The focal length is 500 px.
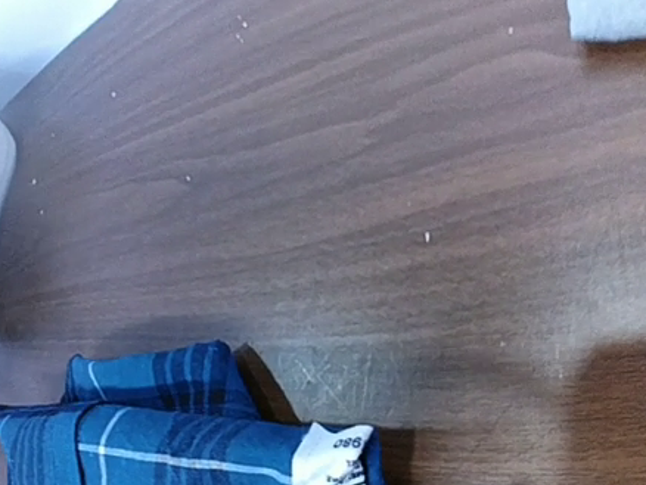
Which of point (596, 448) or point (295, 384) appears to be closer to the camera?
point (596, 448)

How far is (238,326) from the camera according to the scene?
219mm

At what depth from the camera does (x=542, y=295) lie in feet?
0.486

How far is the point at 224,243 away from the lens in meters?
0.237

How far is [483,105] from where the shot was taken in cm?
17.8

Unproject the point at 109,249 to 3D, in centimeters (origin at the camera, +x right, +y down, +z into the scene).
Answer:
(-13.6, 0.3, 30.1)

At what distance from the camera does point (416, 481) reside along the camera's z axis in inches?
6.06

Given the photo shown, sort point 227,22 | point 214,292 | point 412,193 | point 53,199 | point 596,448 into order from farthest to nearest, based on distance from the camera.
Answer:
point 53,199, point 227,22, point 214,292, point 412,193, point 596,448

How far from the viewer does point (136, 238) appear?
0.285 meters

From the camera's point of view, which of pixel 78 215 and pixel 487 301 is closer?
pixel 487 301

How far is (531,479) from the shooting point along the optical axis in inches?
5.22

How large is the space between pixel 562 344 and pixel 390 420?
0.065m

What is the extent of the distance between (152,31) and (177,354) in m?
0.273

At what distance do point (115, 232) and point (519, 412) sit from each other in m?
0.259

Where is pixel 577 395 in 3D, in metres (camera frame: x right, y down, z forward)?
(0.077, 0.046, 0.133)

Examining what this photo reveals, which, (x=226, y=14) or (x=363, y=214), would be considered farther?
(x=226, y=14)

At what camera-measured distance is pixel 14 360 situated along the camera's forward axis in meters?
0.362

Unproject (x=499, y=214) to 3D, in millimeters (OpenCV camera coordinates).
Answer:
(60, -10, 163)

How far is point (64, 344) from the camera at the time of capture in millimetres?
311

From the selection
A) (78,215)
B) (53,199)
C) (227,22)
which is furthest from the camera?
(53,199)

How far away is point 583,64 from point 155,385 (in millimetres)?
215

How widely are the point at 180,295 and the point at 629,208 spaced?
0.671 feet

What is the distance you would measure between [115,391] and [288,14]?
217 mm
